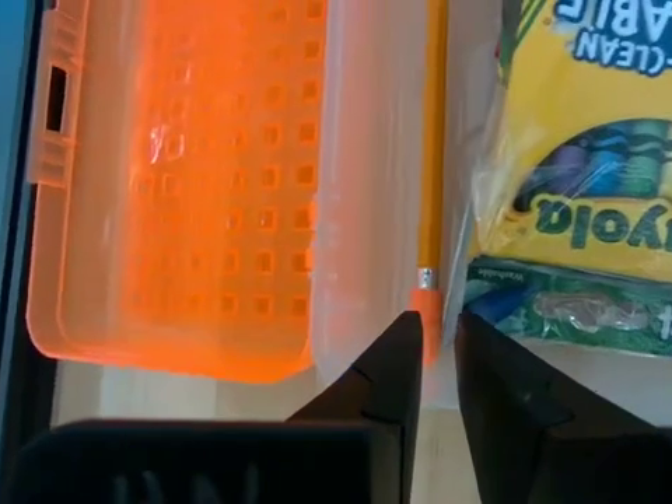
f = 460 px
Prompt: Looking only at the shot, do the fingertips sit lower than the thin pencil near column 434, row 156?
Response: Yes.

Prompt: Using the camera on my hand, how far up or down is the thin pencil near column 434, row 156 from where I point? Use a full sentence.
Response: The gripper-frame vertical offset from the gripper line to the thin pencil near column 434, row 156 comes out to 0.035 m up.

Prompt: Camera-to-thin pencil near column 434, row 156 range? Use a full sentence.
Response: Relative to the camera, the thin pencil near column 434, row 156 sits at a depth of 0.152 m.

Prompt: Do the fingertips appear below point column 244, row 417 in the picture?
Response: No.

